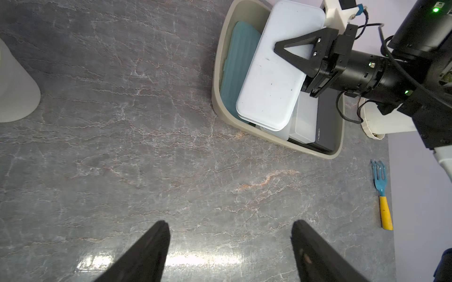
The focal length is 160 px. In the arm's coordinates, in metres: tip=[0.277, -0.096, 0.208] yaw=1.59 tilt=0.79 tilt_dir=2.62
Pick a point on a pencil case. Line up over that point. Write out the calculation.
Pencil case: at (268, 80)
Spot straight below the gripper: (173, 191)
Error right in the image ≈ 0.119 m
Error up in the image ≈ 0.164 m
Image right, in the arm's axes = (cos(yaw), sin(yaw)) = (cos(1.59), sin(1.59)) = (-0.019, 1.000)
Image up, in the arm's axes = (-sin(yaw), cos(yaw)) = (-1.000, -0.019)
Move = error right × image right + error up × image up = 0.119 × (-0.019, 1.000) + 0.164 × (-1.000, -0.019) = (-0.166, 0.116) m
Target = tip + move = (0.277, -0.096) + (-0.166, 0.116) = (0.111, 0.020) m
Length of the move = √((-0.166)² + 0.116²) = 0.203 m
Lined up already (within 0.02 m)? 0.203 ≥ 0.02, so no
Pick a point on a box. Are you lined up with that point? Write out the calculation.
Box: at (216, 98)
Spot straight below the gripper: (173, 191)
Error right in the image ≈ 0.048 m
Error up in the image ≈ 0.139 m
Image right, in the arm's axes = (cos(yaw), sin(yaw)) = (cos(1.59), sin(1.59)) = (-0.019, 1.000)
Image up, in the arm's axes = (-sin(yaw), cos(yaw)) = (-1.000, -0.019)
Move = error right × image right + error up × image up = 0.048 × (-0.019, 1.000) + 0.139 × (-1.000, -0.019) = (-0.140, 0.045) m
Target = tip + move = (0.277, -0.096) + (-0.140, 0.045) = (0.137, -0.051) m
Length of the move = √((-0.140)² + 0.045²) = 0.147 m
Lined up (within 0.02 m)? 0.147 ≥ 0.02, so no
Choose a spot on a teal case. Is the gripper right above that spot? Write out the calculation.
Teal case: at (240, 61)
Spot straight below the gripper: (173, 191)
Error right in the image ≈ 0.113 m
Error up in the image ≈ 0.242 m
Image right, in the arm's axes = (cos(yaw), sin(yaw)) = (cos(1.59), sin(1.59)) = (-0.019, 1.000)
Image up, in the arm's axes = (-sin(yaw), cos(yaw)) = (-1.000, -0.019)
Move = error right × image right + error up × image up = 0.113 × (-0.019, 1.000) + 0.242 × (-1.000, -0.019) = (-0.244, 0.108) m
Target = tip + move = (0.277, -0.096) + (-0.244, 0.108) = (0.033, 0.012) m
Length of the move = √((-0.244)² + 0.108²) = 0.267 m
Lined up (within 0.02 m)? 0.267 ≥ 0.02, so no
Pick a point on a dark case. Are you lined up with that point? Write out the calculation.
Dark case: at (325, 131)
Spot straight below the gripper: (173, 191)
Error right in the image ≈ 0.328 m
Error up in the image ≈ 0.117 m
Image right, in the arm's axes = (cos(yaw), sin(yaw)) = (cos(1.59), sin(1.59)) = (-0.019, 1.000)
Image up, in the arm's axes = (-sin(yaw), cos(yaw)) = (-1.000, -0.019)
Move = error right × image right + error up × image up = 0.328 × (-0.019, 1.000) + 0.117 × (-1.000, -0.019) = (-0.123, 0.326) m
Target = tip + move = (0.277, -0.096) + (-0.123, 0.326) = (0.154, 0.230) m
Length of the move = √((-0.123)² + 0.326²) = 0.348 m
Lined up (within 0.02 m)? 0.348 ≥ 0.02, so no
